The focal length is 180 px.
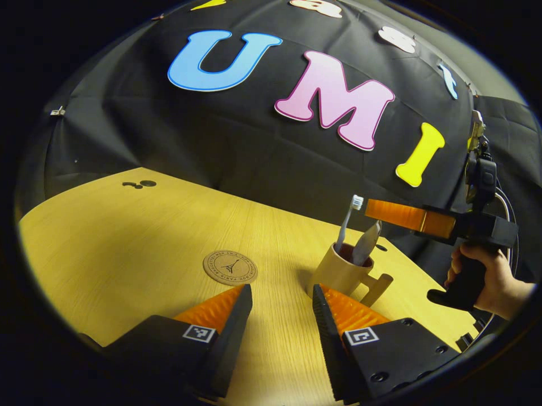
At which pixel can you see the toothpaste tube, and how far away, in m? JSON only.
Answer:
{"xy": [366, 250], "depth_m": 0.227}

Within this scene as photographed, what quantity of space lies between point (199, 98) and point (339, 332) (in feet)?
2.040

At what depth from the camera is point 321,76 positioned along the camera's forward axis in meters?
0.409

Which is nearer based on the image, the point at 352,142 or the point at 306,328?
the point at 306,328

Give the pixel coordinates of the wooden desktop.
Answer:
(123, 237)

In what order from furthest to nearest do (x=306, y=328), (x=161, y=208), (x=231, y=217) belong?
(x=231, y=217)
(x=161, y=208)
(x=306, y=328)

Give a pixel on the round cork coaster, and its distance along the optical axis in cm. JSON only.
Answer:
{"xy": [230, 267], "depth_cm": 27.4}

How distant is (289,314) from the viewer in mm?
204

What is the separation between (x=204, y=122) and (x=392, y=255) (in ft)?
2.704

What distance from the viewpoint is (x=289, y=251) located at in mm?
386

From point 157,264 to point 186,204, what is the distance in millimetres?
249

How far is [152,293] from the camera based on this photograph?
0.530ft

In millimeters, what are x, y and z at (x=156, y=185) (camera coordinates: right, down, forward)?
(-351, -63, 468)

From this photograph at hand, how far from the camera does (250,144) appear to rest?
525 millimetres

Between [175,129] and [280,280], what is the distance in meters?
0.569

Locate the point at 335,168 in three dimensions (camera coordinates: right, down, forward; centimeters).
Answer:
(21.4, -13.1, 56.5)

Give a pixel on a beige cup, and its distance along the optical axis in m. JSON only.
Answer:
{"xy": [337, 274], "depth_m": 0.232}

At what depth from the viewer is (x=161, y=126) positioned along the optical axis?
46.9cm

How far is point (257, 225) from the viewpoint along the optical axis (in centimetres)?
47.1

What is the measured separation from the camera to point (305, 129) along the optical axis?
1.638 feet

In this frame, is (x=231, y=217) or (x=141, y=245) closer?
(x=141, y=245)

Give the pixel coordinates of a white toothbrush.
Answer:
[345, 224]
